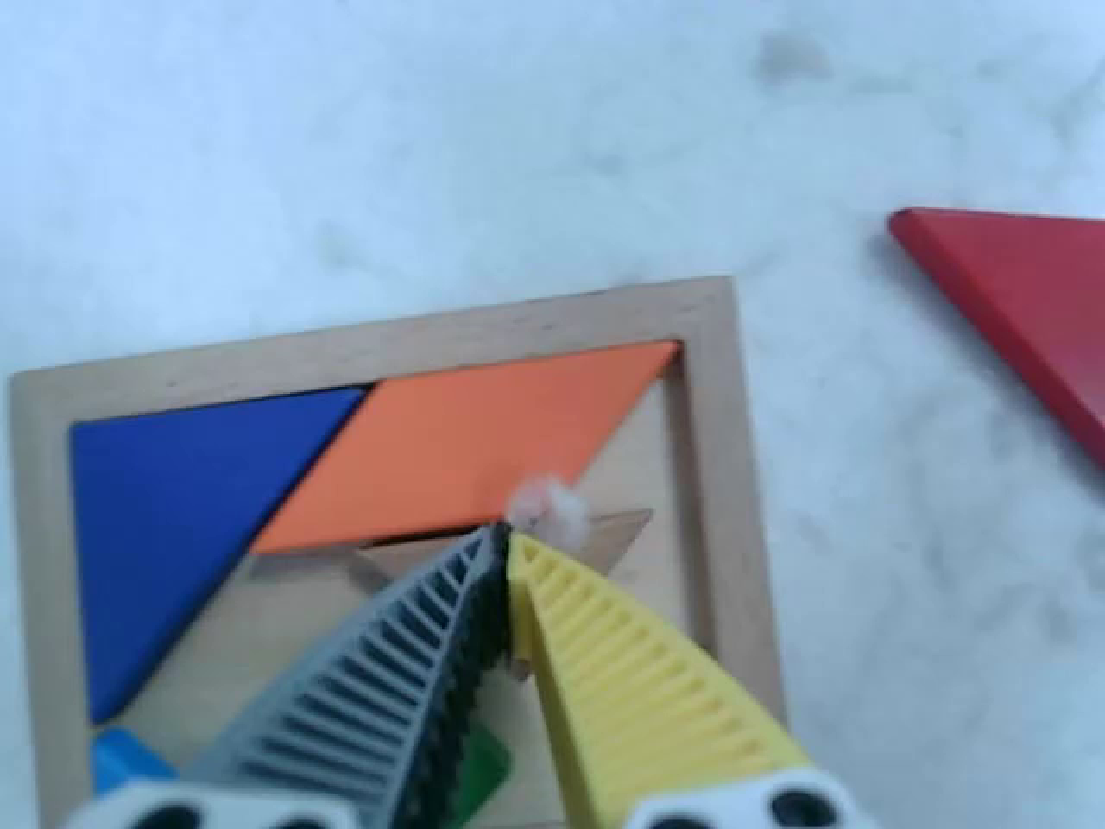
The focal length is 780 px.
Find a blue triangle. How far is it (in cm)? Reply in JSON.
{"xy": [175, 487], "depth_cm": 12.6}
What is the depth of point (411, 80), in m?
0.139
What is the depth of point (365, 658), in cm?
9.5
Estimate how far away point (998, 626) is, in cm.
13.2
